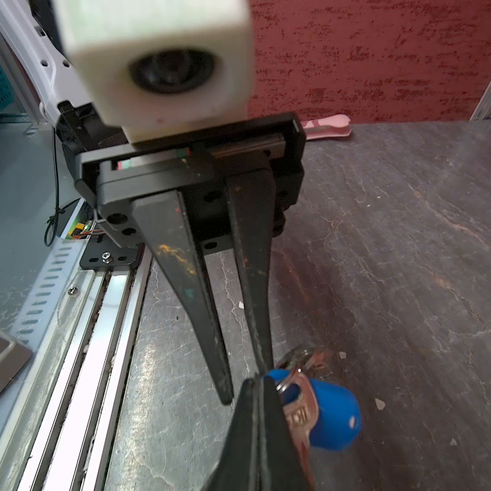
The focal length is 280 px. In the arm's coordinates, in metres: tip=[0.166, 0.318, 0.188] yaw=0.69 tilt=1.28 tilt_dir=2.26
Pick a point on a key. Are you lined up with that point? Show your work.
Key: at (300, 410)
Where the gripper would land if it went straight down: (250, 485)
Error right in the image ≈ 0.016 m
Error up in the image ≈ -0.001 m
Image right, in the arm's axes = (cos(yaw), sin(yaw)) = (cos(0.69), sin(0.69)) = (0.771, 0.637)
Image up, in the arm's axes = (-sin(yaw), cos(yaw)) = (-0.637, 0.771)
Move = error right · image right + error up · image up = 0.016 · (0.771, 0.637) + (-0.001) · (-0.637, 0.771) = (0.013, 0.009) m
New position = tip + move = (0.166, 0.318) + (0.013, 0.009) = (0.179, 0.327) m
Length of the move = √(0.013² + 0.009²) = 0.016 m
Lined up (within 0.02 m)? 0.016 < 0.02, so yes
